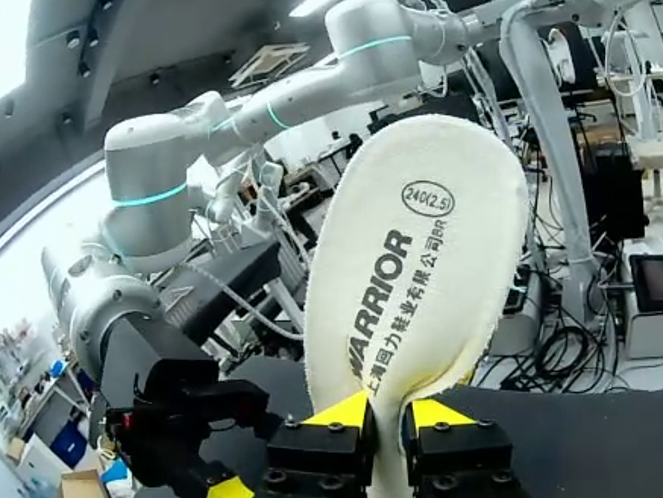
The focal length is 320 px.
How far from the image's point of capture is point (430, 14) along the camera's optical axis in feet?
1.780

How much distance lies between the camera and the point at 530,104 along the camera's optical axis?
2.102ft

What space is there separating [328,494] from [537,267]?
121.9 cm

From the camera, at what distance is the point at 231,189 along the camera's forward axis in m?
1.341

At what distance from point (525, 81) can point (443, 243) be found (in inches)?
31.39

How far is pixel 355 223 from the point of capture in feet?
0.350

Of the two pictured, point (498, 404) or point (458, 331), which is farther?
point (498, 404)

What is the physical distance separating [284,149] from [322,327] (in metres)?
6.099

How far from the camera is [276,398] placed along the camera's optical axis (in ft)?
1.515

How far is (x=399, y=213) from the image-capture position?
100 mm

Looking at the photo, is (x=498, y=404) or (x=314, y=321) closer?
(x=314, y=321)

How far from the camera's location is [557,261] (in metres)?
1.023

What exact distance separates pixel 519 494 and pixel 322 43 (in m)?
5.588

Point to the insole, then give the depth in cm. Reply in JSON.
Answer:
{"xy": [413, 272], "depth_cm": 9.8}

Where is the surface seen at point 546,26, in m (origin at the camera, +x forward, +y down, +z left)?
(0.560, -0.628, -0.527)

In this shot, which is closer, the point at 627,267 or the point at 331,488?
the point at 331,488

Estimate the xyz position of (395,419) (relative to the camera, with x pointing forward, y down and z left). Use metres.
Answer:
(0.097, 0.058, -0.020)

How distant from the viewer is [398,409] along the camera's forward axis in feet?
0.317
